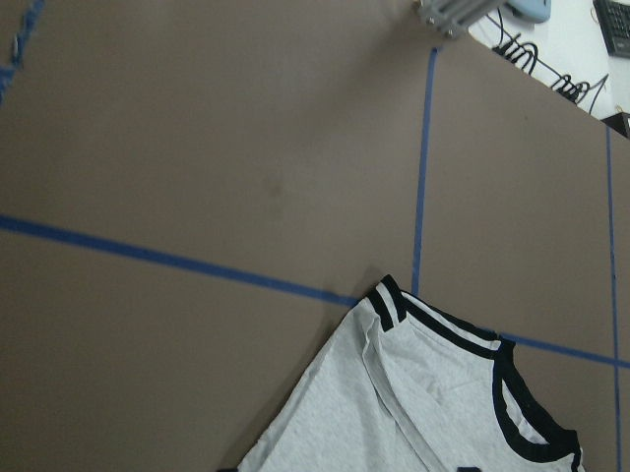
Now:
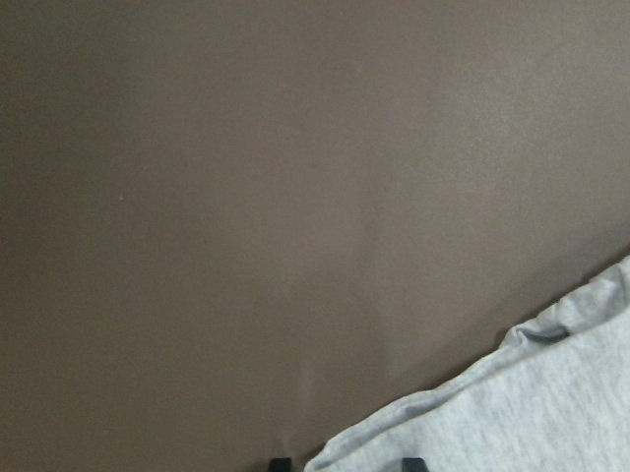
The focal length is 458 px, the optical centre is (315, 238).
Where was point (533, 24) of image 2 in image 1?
[209, 370]
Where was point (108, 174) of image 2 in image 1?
out of view
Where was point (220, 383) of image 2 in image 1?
out of view
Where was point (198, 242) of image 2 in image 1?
out of view
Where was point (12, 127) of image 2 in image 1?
out of view
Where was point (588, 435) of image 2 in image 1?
out of view
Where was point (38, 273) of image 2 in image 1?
out of view
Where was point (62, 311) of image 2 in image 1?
out of view
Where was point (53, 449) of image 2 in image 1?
out of view
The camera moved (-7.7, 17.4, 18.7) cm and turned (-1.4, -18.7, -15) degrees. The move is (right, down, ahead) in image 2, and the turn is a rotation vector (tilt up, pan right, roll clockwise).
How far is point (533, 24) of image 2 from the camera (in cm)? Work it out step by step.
Same point in image 1: (209, 370)
Lens distortion: small
Corrected for the turn = (209, 370) rotated by (1.4, 18.7, 15) degrees = (331, 343)
Parallax in y = 343 - 24 = 319 px
Pixels from centre = 343 - 238 = 105 px
Depth = (focal length * move down - pixels from centre * move ahead) / parallax = (458 * 17.4 - 105 * 18.7) / 319 = (7969.2 - 1963.5) / 319 = 6005.7 / 319 = 18.8 cm
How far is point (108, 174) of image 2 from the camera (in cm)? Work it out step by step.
Same point in image 1: out of view, so can't triangulate
Depth ~ 14.6 cm
